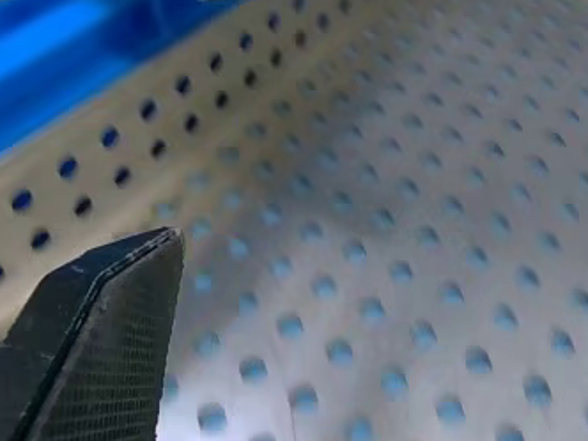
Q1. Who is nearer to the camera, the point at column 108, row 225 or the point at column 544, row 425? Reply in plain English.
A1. The point at column 544, row 425 is the nearer one.

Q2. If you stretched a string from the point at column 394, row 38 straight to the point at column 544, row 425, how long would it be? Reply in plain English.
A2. My estimate is 0.167 meters.

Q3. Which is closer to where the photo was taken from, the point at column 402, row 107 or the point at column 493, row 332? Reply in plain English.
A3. The point at column 493, row 332 is in front.

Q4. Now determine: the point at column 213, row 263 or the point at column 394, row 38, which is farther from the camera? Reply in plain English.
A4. The point at column 394, row 38 sits farther back.

